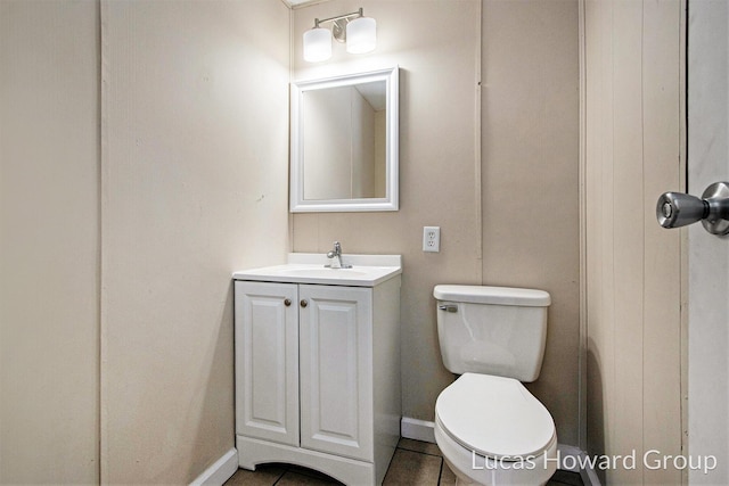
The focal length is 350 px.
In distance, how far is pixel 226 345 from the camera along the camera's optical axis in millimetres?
1503

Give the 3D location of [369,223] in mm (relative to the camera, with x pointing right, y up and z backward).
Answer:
(27, 102, -1852)

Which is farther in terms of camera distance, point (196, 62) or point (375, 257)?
point (375, 257)

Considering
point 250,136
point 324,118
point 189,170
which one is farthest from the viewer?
point 324,118

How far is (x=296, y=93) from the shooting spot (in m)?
1.97

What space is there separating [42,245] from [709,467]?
4.47 feet

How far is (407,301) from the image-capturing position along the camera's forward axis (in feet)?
5.84

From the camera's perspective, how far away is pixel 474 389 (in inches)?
50.9

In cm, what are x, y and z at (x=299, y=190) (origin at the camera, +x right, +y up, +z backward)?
(-37, 29, -196)

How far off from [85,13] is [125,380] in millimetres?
1059

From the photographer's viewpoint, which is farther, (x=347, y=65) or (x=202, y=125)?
(x=347, y=65)

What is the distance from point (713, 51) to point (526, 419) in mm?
1028

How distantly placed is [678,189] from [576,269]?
35.0 inches

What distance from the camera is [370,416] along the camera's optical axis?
1.35m

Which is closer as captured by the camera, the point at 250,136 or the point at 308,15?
the point at 250,136

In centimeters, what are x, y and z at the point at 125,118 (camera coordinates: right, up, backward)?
(-73, 38, -108)

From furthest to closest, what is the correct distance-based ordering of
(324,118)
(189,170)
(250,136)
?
(324,118)
(250,136)
(189,170)

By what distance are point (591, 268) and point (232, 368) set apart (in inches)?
61.1

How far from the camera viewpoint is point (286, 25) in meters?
1.96

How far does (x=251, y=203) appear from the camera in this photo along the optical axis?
167 centimetres

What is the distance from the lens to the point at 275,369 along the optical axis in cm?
147

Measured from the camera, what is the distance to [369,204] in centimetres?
184

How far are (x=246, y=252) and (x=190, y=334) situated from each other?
45 cm
